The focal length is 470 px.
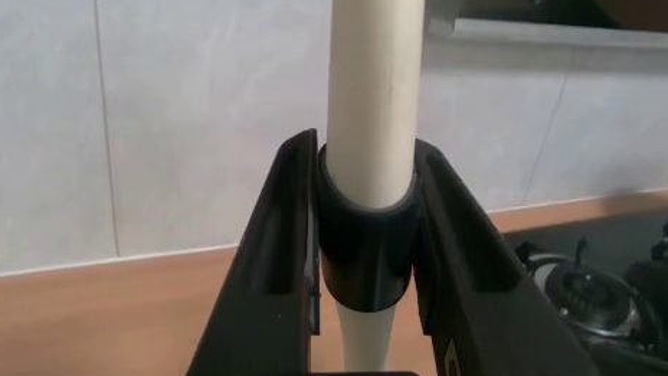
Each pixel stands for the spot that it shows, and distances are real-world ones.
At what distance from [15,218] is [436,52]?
0.68m

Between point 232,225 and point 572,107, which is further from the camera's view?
point 572,107

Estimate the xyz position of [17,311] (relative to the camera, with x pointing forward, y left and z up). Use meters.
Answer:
(0.576, 0.392, -0.154)

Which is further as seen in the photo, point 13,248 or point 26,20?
point 13,248

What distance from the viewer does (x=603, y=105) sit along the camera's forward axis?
3.337 feet

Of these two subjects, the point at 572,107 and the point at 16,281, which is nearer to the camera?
the point at 16,281

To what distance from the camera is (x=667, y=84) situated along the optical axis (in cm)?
105.1

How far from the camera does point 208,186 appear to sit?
0.72 metres

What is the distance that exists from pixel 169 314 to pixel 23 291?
19.2 cm

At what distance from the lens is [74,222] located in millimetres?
668

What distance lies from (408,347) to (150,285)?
36.2cm

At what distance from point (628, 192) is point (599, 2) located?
690mm

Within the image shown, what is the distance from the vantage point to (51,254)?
675 mm

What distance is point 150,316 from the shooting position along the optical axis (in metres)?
0.61

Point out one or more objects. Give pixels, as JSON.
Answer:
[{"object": "cream utensil", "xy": [373, 54]}]

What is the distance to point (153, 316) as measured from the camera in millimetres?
609

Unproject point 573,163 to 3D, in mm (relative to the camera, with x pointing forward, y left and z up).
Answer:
(1082, -551, 57)

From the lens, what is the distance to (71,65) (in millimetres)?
559
